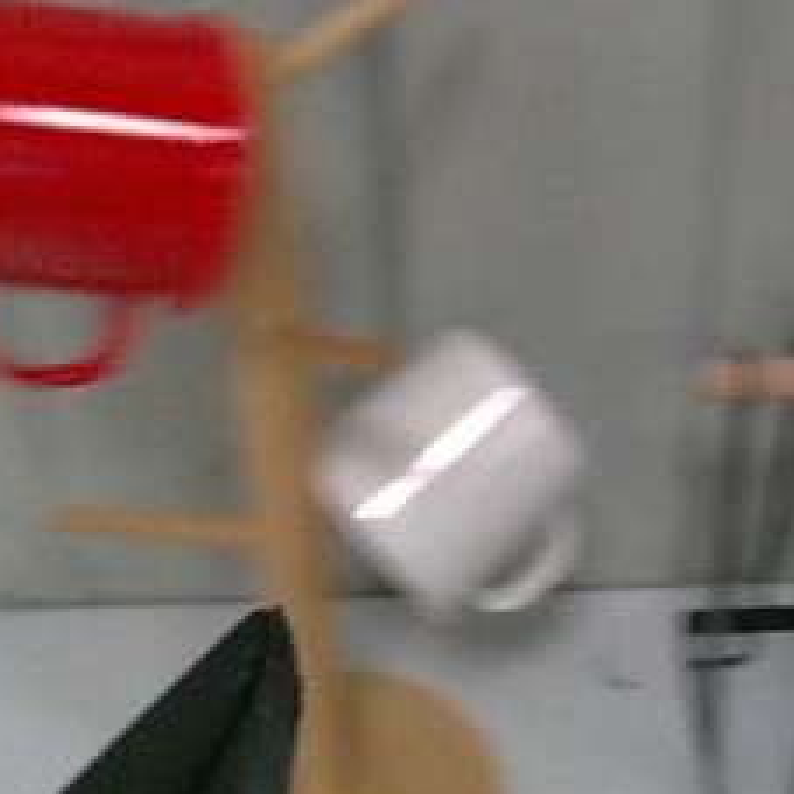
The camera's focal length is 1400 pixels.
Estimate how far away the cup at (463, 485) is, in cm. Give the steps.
Real size: about 7.1 cm
Opposite edges: (378, 571), (549, 400)
Apparent size = sqrt((549 - 378)^2 + (571 - 400)^2) = 242 px
Depth = focal length * real size / apparent size = 1400 * 7.1 / 242 = 41.1 cm
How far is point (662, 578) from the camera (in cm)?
58.2
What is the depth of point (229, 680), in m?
0.088
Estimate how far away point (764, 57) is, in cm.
43.8
